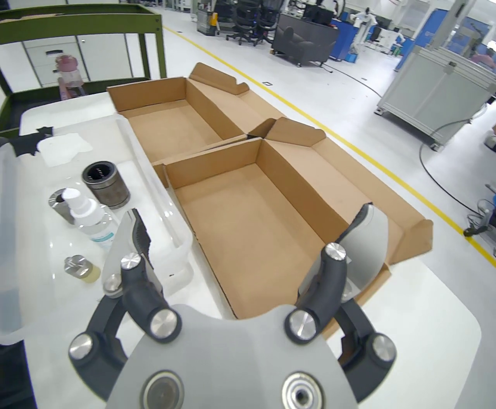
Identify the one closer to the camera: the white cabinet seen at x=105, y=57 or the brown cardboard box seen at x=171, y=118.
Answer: Pretty sure it's the brown cardboard box.
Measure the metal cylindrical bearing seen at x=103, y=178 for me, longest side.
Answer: Roughly 8.3 cm at its longest.
